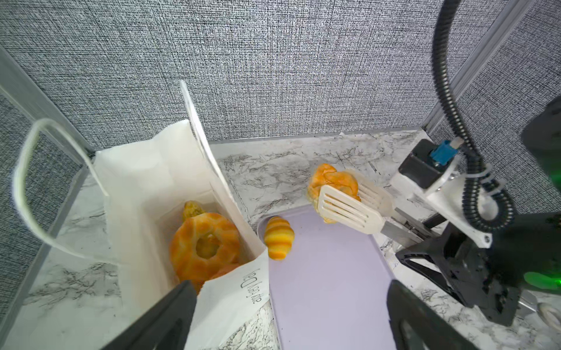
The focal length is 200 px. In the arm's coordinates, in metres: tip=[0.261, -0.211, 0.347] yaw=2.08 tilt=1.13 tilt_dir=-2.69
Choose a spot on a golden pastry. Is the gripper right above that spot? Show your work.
Golden pastry: at (332, 181)
Going straight down, the gripper lands at: (267, 330)
Gap right in the picture: about 0.082 m
Gap up in the picture: about 0.157 m
Picture right, in the arm's axes = (cos(yaw), sin(yaw)) = (cos(2.08), sin(2.08)) = (-0.487, 0.873)
Picture up, in the arm's axes = (-sin(yaw), cos(yaw)) = (-0.873, -0.487)
Move = gap right * picture right + gap up * picture up = 0.082 * (-0.487, 0.873) + 0.157 * (-0.873, -0.487) = (-0.177, -0.005) m
New position = tip + move = (0.261, -0.211) + (-0.177, -0.005) = (0.084, -0.216) m
Length of the move = sqrt((-0.177)^2 + (-0.005)^2) = 0.177 m
Lined up (within 0.02 m)? 0.177 >= 0.02, so no
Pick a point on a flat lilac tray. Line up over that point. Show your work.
Flat lilac tray: at (328, 288)
Going straight down, the gripper lands at: (267, 330)
Gap right in the picture: about 0.122 m
Gap up in the picture: about 0.065 m
Picture right, in the arm's axes = (cos(yaw), sin(yaw)) = (cos(2.08), sin(2.08)) = (-0.487, 0.873)
Picture up, in the arm's axes = (-sin(yaw), cos(yaw)) = (-0.873, -0.487)
Move = gap right * picture right + gap up * picture up = 0.122 * (-0.487, 0.873) + 0.065 * (-0.873, -0.487) = (-0.116, 0.075) m
New position = tip + move = (0.261, -0.211) + (-0.116, 0.075) = (0.145, -0.136) m
Length of the move = sqrt((-0.116)^2 + 0.075^2) = 0.138 m
Lined up before the move (within 0.02 m)? 0.138 >= 0.02, so no
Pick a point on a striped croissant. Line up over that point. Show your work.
Striped croissant: at (278, 238)
Going straight down, the gripper lands at: (267, 330)
Gap right in the picture: about 0.015 m
Gap up in the picture: about 0.146 m
Picture right, in the arm's axes = (cos(yaw), sin(yaw)) = (cos(2.08), sin(2.08)) = (-0.487, 0.873)
Picture up, in the arm's axes = (-sin(yaw), cos(yaw)) = (-0.873, -0.487)
Move = gap right * picture right + gap up * picture up = 0.015 * (-0.487, 0.873) + 0.146 * (-0.873, -0.487) = (-0.135, -0.058) m
New position = tip + move = (0.261, -0.211) + (-0.135, -0.058) = (0.126, -0.269) m
Length of the move = sqrt((-0.135)^2 + (-0.058)^2) = 0.147 m
Lined up before the move (within 0.02 m)? 0.147 >= 0.02, so no
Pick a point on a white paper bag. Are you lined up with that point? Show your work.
White paper bag: at (145, 181)
Going straight down, the gripper lands at: (267, 330)
Gap right in the picture: about -0.191 m
Gap up in the picture: about 0.157 m
Picture right, in the arm's axes = (cos(yaw), sin(yaw)) = (cos(2.08), sin(2.08)) = (-0.487, 0.873)
Picture up, in the arm's axes = (-sin(yaw), cos(yaw)) = (-0.873, -0.487)
Move = gap right * picture right + gap up * picture up = -0.191 * (-0.487, 0.873) + 0.157 * (-0.873, -0.487) = (-0.044, -0.243) m
New position = tip + move = (0.261, -0.211) + (-0.044, -0.243) = (0.217, -0.454) m
Length of the move = sqrt((-0.044)^2 + (-0.243)^2) = 0.247 m
Lined up (within 0.02 m)? 0.247 >= 0.02, so no
